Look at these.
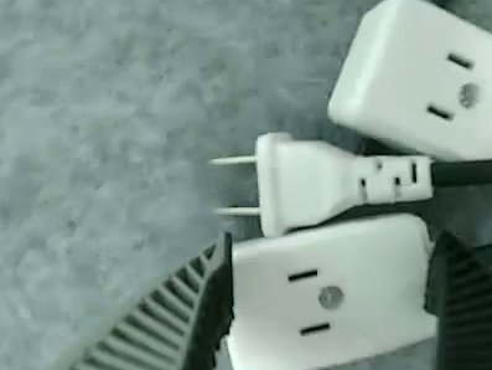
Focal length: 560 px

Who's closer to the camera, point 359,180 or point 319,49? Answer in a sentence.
Of point 319,49 and point 359,180, the one nearer the lens is point 359,180.
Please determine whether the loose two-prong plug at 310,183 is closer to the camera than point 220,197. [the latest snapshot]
yep
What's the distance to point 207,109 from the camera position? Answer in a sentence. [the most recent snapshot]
The estimated depth of point 207,109 from the camera is 148 mm.
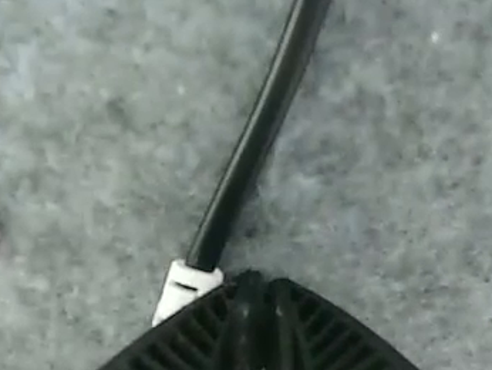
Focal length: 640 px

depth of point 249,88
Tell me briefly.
Point 249,88 appears at a camera distance of 108 mm.
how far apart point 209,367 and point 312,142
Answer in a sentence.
Measured in 3D, the distance from point 209,367 to point 312,142 is 41 mm.
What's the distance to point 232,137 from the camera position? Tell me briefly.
From the lens, point 232,137 is about 111 mm away.
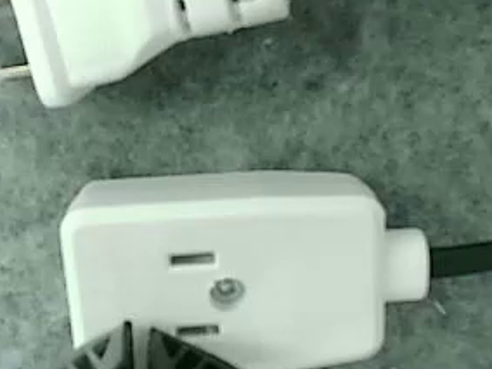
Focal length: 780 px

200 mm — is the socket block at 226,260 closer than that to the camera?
yep
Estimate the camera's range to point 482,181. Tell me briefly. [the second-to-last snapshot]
Along the camera's viewing axis, point 482,181 is 112 mm out.
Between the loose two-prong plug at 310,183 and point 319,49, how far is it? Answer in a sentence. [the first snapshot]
The vector from point 319,49 to the loose two-prong plug at 310,183 has a length of 40 mm.
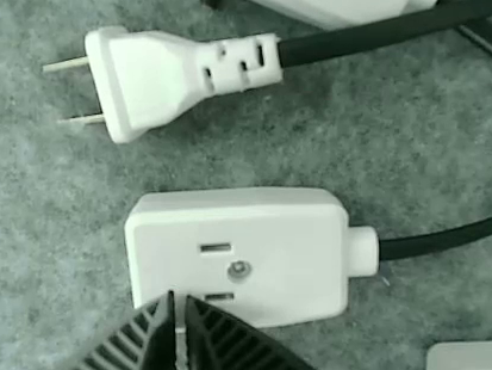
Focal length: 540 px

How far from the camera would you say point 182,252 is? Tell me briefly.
The camera sees point 182,252 at a depth of 118 mm.
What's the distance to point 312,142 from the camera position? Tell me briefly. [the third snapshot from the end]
The z-distance from the camera to point 312,142 is 111 mm.
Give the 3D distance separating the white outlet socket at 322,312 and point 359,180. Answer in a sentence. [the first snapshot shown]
The real-world distance between the white outlet socket at 322,312 and point 359,180 is approximately 30 mm.
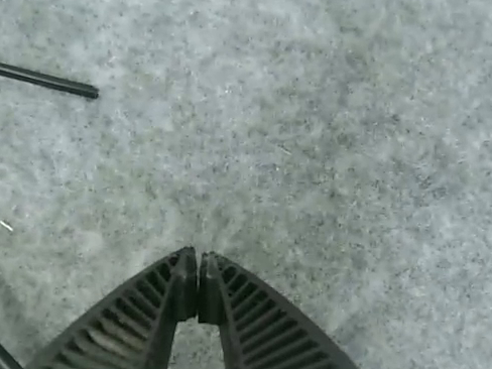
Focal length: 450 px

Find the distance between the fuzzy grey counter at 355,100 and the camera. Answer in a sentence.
In camera coordinates, the fuzzy grey counter at 355,100 has a depth of 163 mm.
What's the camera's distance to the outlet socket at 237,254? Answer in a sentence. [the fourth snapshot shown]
From the look of it, the outlet socket at 237,254 is 118 mm from the camera.
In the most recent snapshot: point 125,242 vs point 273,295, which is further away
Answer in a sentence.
Out of point 125,242 and point 273,295, the one further from the camera is point 125,242.
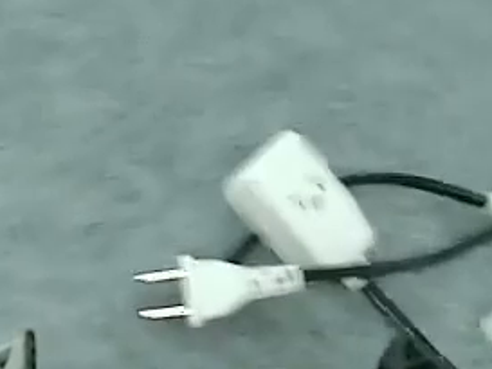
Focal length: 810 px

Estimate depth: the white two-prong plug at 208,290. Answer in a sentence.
Along the camera's viewing axis, the white two-prong plug at 208,290 is 266 mm out.
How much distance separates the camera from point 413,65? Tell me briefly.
The camera sees point 413,65 at a depth of 381 mm.
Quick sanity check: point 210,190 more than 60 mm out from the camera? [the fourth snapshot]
yep
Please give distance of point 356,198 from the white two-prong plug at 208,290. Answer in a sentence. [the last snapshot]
Point 356,198 and the white two-prong plug at 208,290 sit about 87 mm from each other.
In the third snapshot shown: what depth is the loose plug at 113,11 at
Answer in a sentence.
The loose plug at 113,11 is at a depth of 111 mm.
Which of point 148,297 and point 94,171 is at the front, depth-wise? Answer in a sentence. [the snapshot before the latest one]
The nearer to the camera, of point 148,297 and point 94,171, is point 148,297.
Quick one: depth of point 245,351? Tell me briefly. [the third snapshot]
The range from the camera to point 245,351 is 122 mm.
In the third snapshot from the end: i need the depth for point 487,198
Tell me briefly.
In camera coordinates, point 487,198 has a depth of 140 mm.
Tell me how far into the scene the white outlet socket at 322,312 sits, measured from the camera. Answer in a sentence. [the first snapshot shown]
Relative to the camera, the white outlet socket at 322,312 sits at a depth of 124 mm.
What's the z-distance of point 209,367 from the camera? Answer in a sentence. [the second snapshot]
From where the picture was taken, point 209,367 is about 100 mm away.
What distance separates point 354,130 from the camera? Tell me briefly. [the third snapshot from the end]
The range from the camera to point 354,130 is 134 mm.
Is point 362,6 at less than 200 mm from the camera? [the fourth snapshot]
yep
